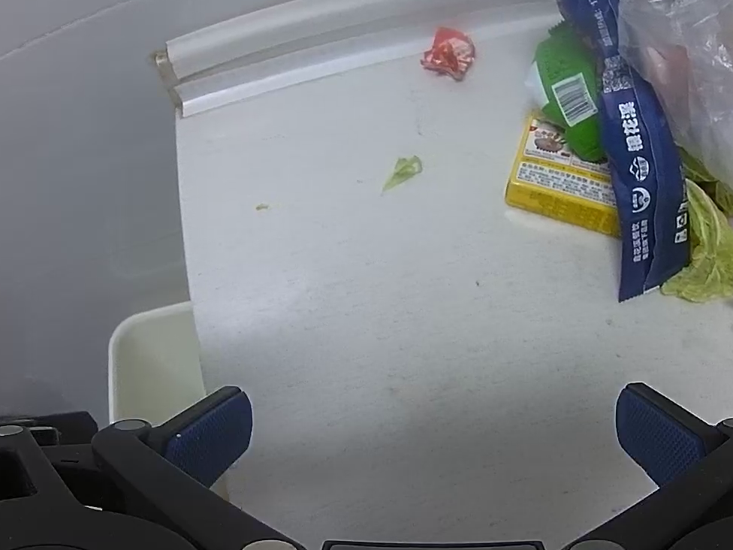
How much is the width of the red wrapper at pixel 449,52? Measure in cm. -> The red wrapper at pixel 449,52: about 3.7 cm.
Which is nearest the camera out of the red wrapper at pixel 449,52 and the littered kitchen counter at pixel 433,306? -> The littered kitchen counter is nearer the lens.
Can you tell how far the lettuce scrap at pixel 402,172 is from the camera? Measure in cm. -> It's about 38.7 cm away.
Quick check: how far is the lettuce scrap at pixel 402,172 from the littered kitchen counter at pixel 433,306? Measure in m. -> It comes to 0.103 m.
